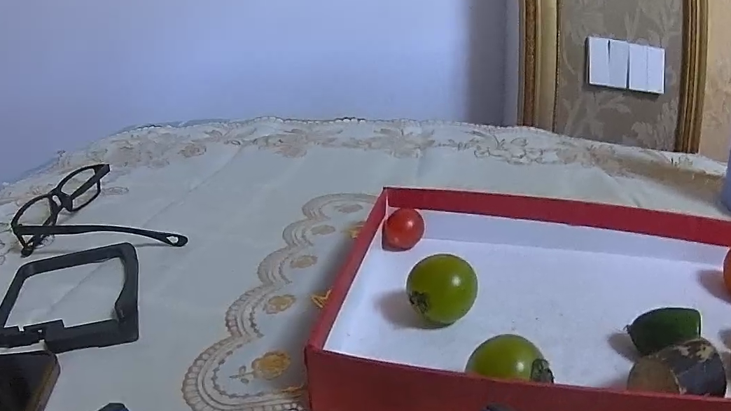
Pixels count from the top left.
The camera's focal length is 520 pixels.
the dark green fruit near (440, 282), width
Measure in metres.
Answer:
0.034
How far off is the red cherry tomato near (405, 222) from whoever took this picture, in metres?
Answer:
0.325
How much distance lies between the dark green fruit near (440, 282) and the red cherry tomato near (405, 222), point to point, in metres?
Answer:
0.092
